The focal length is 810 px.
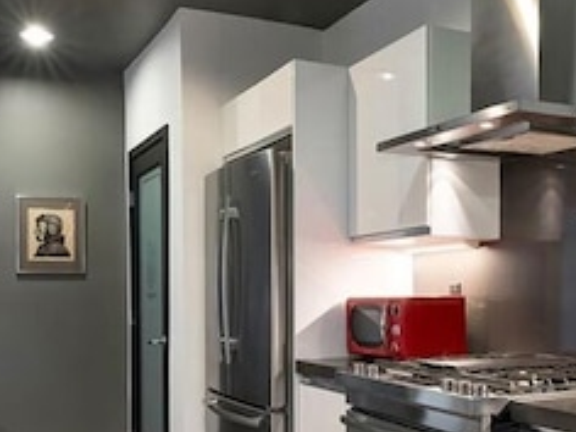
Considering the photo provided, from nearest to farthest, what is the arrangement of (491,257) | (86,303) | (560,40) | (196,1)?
(560,40)
(491,257)
(196,1)
(86,303)

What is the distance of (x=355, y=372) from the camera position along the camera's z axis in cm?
263

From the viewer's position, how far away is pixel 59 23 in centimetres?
449

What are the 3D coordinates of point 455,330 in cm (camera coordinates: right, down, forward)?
(66, 45, 311)

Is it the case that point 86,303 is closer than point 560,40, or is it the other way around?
point 560,40

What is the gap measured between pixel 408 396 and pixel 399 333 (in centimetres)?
75

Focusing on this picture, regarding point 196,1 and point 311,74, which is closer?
point 311,74

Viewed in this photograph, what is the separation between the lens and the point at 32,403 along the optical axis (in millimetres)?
5070

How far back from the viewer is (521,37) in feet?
8.47

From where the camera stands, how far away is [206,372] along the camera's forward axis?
13.3 feet

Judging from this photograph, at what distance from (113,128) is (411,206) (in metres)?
2.96

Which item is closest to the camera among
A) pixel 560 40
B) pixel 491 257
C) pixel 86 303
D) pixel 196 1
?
pixel 560 40

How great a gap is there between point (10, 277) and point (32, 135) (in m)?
0.89

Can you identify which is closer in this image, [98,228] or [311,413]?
[311,413]

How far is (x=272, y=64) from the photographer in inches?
175

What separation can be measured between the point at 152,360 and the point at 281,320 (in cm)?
172

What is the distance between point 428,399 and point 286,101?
64.4 inches

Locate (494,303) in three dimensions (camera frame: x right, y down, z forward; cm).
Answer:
(79, 34, 301)

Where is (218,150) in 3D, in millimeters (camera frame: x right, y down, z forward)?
(-346, -326, 4266)

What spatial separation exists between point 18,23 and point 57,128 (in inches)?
35.6

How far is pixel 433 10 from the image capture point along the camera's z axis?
3.51 metres

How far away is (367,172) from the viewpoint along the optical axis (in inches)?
128

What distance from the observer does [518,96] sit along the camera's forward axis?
254cm
